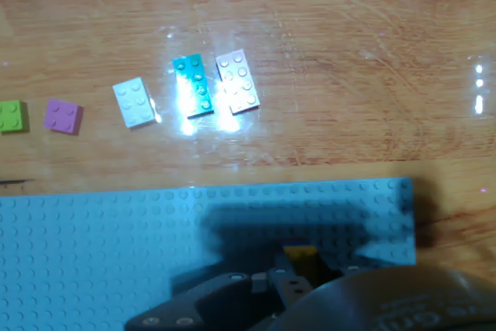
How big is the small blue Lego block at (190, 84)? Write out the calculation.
Physical span ≈ 3.2 cm
Edges: (185, 57), (197, 115)
Span in the image = √((197 − 185)² + (115 − 57)²) = 59 px
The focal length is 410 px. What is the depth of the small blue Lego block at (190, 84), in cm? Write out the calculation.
Distance = focal length × physical span ÷ span in the image = 410 × 3.2 ÷ 59 = 22.2 cm
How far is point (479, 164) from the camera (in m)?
0.24
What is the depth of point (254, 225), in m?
0.24
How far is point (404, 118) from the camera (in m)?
0.24
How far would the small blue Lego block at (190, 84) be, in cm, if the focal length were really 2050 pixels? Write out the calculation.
Distance = focal length × physical span ÷ span in the image = 2050 × 3.2 ÷ 59 = 111.2 cm
